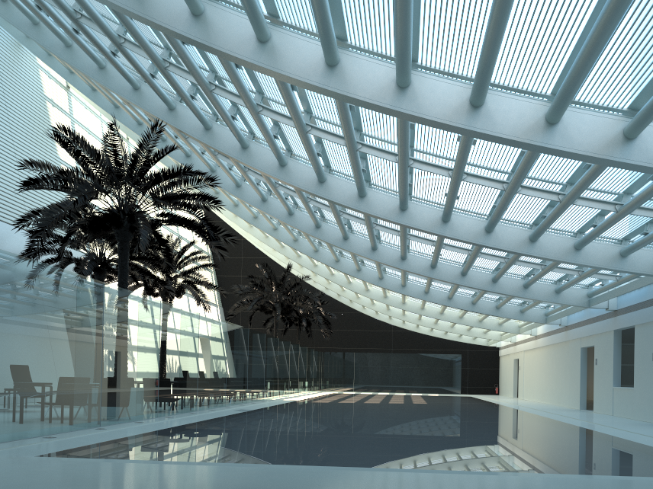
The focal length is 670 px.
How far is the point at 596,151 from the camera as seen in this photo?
843 centimetres

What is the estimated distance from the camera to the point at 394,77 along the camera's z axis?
892 centimetres

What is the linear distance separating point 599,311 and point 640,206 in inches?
439

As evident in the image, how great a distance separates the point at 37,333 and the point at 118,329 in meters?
2.84

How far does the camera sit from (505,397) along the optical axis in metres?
36.8

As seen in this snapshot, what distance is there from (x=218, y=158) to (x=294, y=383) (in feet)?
53.6

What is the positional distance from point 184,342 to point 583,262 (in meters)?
9.58

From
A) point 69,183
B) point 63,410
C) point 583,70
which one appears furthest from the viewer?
point 69,183

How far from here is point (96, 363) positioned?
38.9ft

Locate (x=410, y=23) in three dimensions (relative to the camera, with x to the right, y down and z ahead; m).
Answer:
(0.88, -2.26, 7.42)

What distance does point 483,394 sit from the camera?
43424mm

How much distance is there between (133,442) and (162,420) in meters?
4.23

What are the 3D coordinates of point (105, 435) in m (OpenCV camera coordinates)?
(-3.62, 3.10, 10.61)

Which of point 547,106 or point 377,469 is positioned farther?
point 547,106

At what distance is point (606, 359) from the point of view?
20496 millimetres

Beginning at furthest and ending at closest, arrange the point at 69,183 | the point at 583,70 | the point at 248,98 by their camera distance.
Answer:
the point at 69,183, the point at 248,98, the point at 583,70

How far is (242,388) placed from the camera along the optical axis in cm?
2227

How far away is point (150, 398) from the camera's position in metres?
14.3

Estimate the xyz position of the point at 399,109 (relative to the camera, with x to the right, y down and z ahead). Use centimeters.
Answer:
(93, -167, 883)

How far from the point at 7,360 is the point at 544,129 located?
25.5 ft

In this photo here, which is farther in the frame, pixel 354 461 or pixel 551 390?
pixel 551 390

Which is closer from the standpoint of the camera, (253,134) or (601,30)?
(601,30)

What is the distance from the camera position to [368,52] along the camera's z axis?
9.17 m
